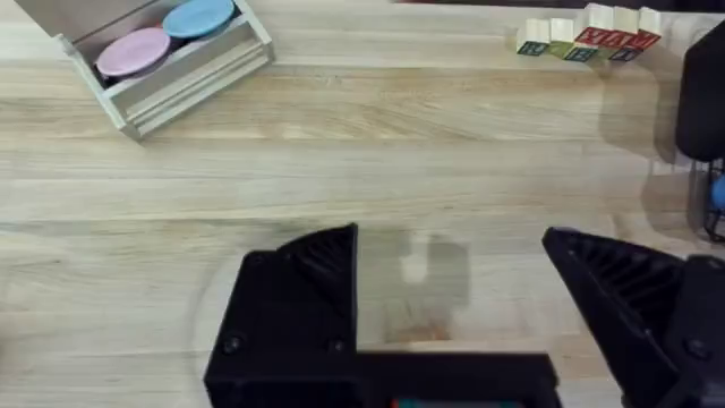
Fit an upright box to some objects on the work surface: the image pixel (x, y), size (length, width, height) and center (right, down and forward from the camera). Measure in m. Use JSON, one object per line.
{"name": "wooden letter block", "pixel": [625, 20], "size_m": [0.034, 0.030, 0.061], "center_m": [0.300, -0.203, 0.507]}
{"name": "wooden letter block", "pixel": [649, 26], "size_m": [0.038, 0.028, 0.061], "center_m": [0.329, -0.201, 0.509]}
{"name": "wooden letter block", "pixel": [532, 39], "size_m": [0.034, 0.034, 0.031], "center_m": [0.206, -0.203, 0.514]}
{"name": "wooden letter block", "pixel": [562, 40], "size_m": [0.037, 0.030, 0.033], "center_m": [0.240, -0.203, 0.516]}
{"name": "wooden letter block", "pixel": [580, 52], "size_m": [0.030, 0.009, 0.026], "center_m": [0.271, -0.185, 0.519]}

